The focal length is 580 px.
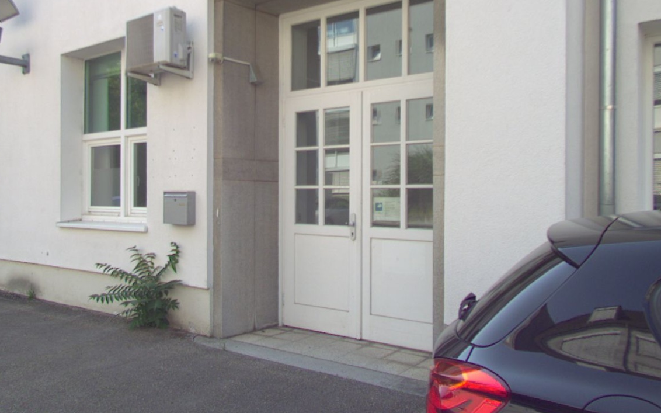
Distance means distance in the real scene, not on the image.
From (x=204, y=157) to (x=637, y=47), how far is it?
3.56 metres

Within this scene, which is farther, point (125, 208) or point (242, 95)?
point (125, 208)

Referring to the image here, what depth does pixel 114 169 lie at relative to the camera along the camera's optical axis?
25.0 feet

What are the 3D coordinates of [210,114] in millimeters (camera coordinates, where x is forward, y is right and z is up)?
(5507, -1167, 863)

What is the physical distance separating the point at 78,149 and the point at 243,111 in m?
2.83

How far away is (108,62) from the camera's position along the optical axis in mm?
7337

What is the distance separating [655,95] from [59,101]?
20.5 ft

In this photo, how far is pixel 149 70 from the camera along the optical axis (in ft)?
18.5

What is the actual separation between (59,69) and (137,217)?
2159 mm

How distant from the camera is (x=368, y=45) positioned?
5483mm

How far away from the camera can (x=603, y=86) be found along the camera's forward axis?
13.8 feet

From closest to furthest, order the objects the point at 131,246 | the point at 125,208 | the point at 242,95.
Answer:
the point at 242,95 < the point at 131,246 < the point at 125,208

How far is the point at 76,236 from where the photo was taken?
22.1 feet

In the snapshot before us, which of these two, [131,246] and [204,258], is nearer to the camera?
[204,258]

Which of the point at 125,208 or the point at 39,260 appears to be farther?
the point at 39,260

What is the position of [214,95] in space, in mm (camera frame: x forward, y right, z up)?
(5558, -1137, 1050)

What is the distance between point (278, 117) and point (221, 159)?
87 centimetres

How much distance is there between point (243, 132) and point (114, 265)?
216cm

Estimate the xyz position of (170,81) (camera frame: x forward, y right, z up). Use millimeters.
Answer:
(5774, -1645, 1241)

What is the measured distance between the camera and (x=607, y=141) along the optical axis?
13.8 ft

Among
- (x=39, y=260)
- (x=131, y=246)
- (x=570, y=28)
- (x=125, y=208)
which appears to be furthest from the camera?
(x=39, y=260)

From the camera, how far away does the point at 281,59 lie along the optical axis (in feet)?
19.8

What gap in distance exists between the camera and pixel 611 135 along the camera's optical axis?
415 cm
